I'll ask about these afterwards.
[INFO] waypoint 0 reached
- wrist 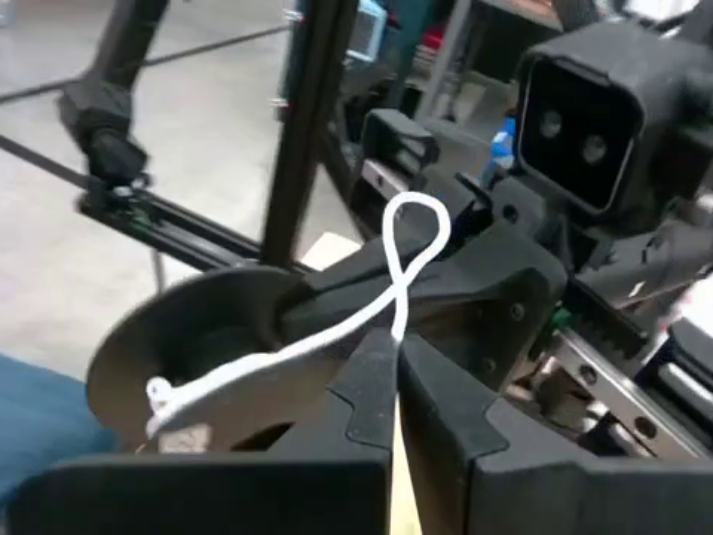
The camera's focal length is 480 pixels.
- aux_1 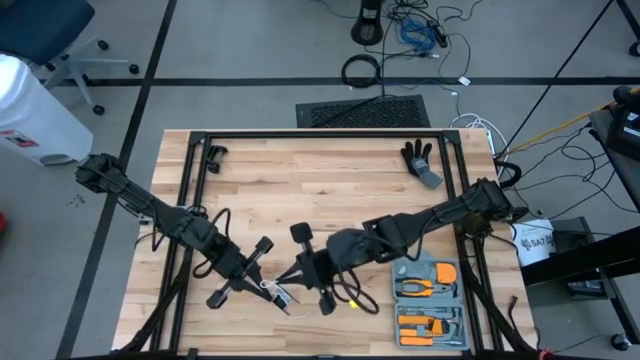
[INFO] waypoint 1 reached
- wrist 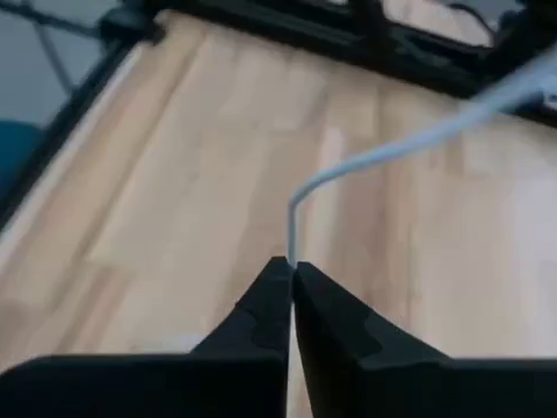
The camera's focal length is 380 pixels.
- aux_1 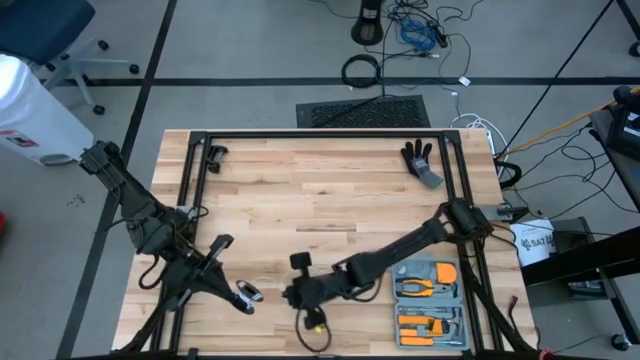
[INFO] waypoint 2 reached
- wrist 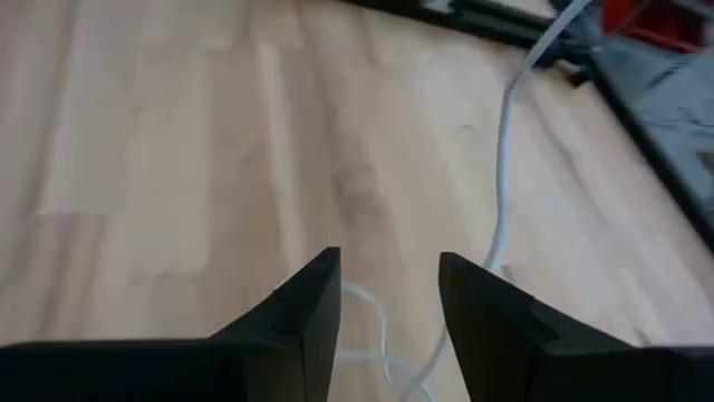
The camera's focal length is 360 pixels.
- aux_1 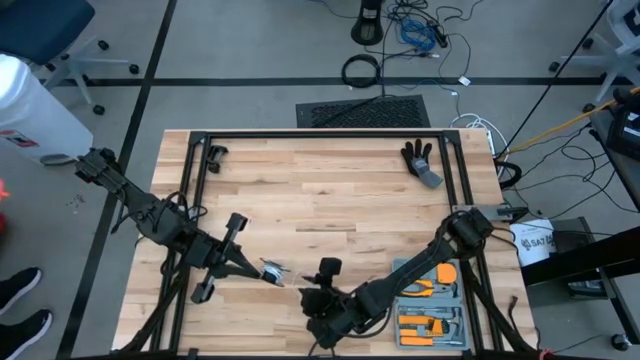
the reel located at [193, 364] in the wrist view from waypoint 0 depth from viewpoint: 11.7 centimeters
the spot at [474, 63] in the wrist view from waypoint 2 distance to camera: 45.9 centimeters
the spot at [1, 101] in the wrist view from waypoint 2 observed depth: 21.4 centimeters
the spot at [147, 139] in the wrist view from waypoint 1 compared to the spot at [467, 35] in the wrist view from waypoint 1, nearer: The spot at [147, 139] in the wrist view from waypoint 1
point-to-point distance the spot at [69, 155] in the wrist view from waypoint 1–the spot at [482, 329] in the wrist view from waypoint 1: 30.8 centimeters
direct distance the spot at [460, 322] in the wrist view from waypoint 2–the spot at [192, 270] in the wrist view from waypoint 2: 16.9 centimeters
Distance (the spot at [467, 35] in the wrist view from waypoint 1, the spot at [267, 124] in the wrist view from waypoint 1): 31.3 centimeters
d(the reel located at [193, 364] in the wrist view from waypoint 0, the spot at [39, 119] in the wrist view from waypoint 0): 247.6 centimeters
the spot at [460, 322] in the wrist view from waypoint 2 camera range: 8.9 centimeters
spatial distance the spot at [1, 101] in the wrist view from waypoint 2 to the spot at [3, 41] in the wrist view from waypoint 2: 5.0 centimeters
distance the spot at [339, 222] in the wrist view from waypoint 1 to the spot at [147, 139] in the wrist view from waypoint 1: 15.6 centimeters
